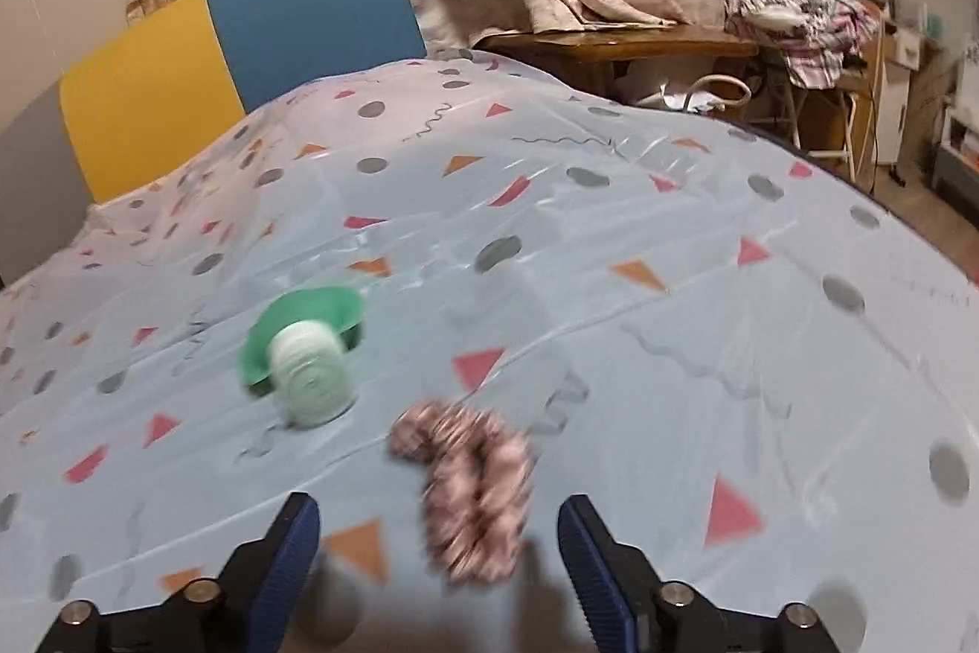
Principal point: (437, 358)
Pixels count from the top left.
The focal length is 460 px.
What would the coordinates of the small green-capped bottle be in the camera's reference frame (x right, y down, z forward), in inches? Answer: (-2.2, -0.3, 7.8)
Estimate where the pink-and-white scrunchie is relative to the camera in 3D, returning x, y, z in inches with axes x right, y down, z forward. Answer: (0.5, 1.5, 5.9)
